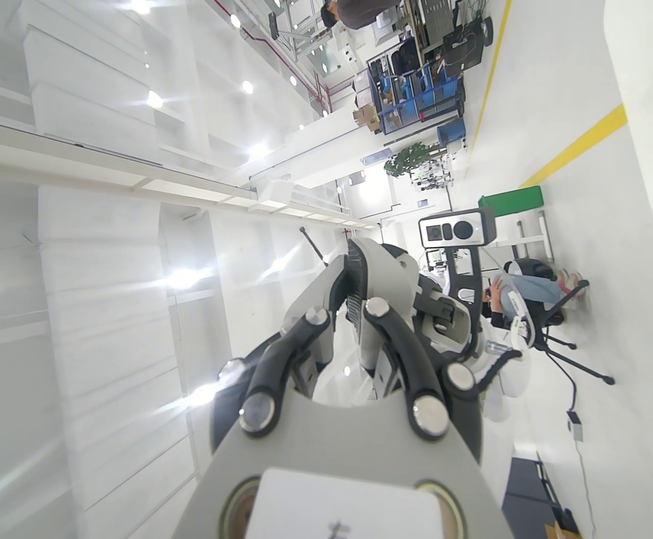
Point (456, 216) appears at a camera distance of 0.24 m.
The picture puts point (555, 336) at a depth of 2.34 m.
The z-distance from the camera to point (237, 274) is 4.57 m.
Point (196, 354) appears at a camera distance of 3.89 m.
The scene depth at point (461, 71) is 3.12 m.
